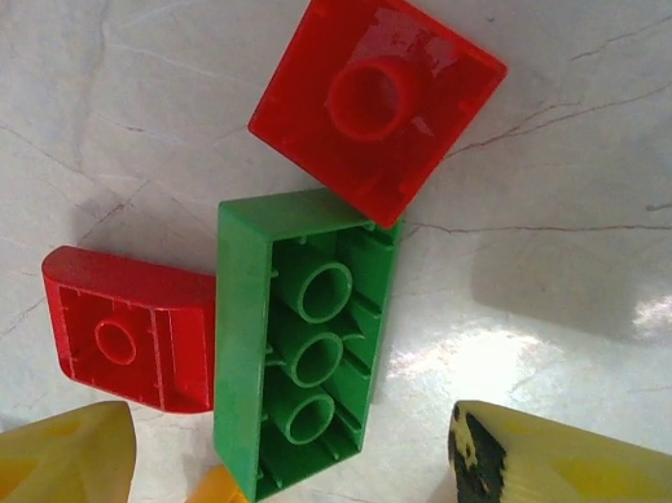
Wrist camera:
Query: Would the red rounded brick at column 127, row 331 survive a crop that discards everything to the left of the gripper?
Result: no
Query: Sweeping your gaze from the left side of the picture, which of the red rounded brick at column 127, row 331 or the red square brick at column 377, row 92 would you notice earlier?
Result: the red rounded brick
